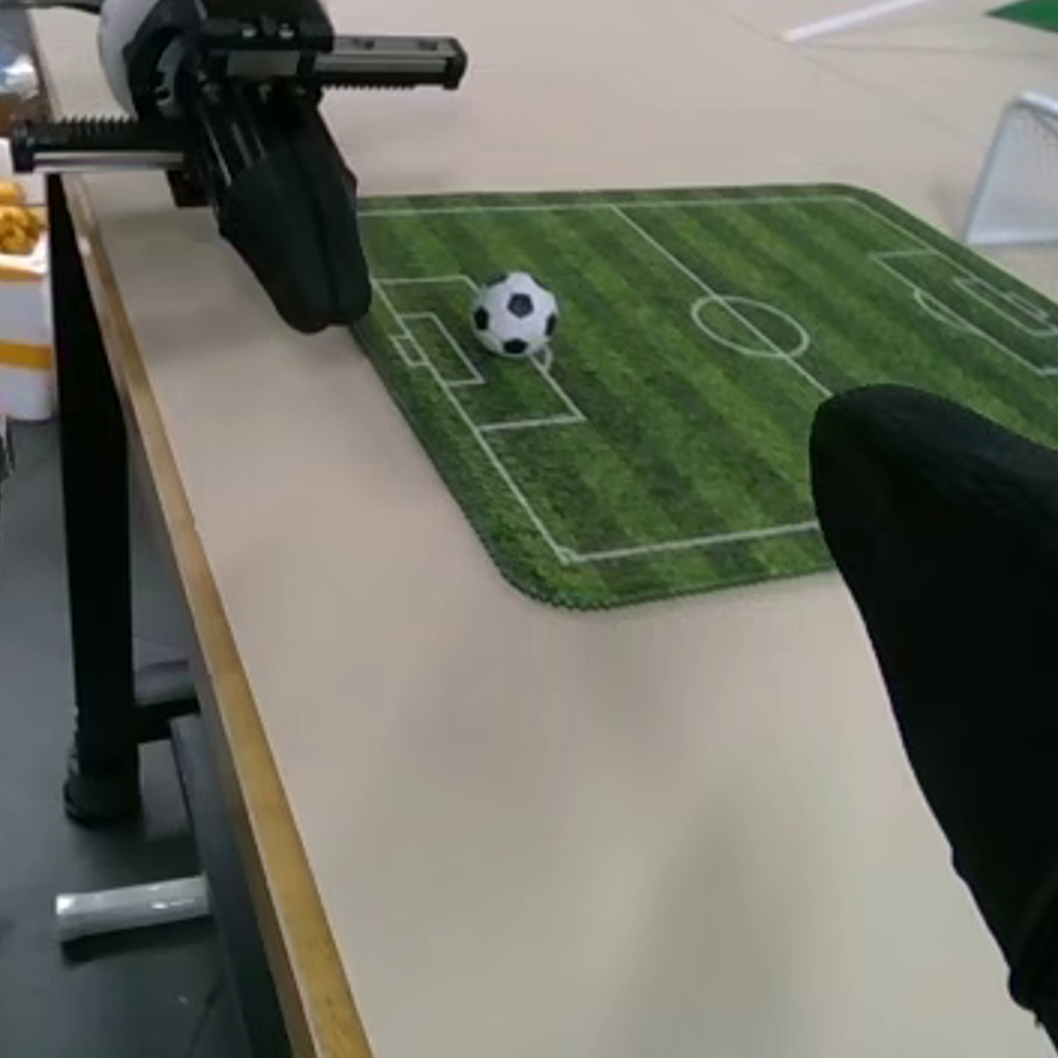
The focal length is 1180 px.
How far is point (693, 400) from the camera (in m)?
0.303
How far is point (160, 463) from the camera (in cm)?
26.1
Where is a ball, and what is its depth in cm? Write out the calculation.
Position in the image: (517, 313)
Edge pixels: (517, 274), (517, 358)
Span in pixels = 358 - 274 = 84 px
Actual span ≈ 2.2 cm
Depth = focal length * actual span / span in pixels = 1180 * 2.2 / 84 = 30.9 cm
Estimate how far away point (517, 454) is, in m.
0.273
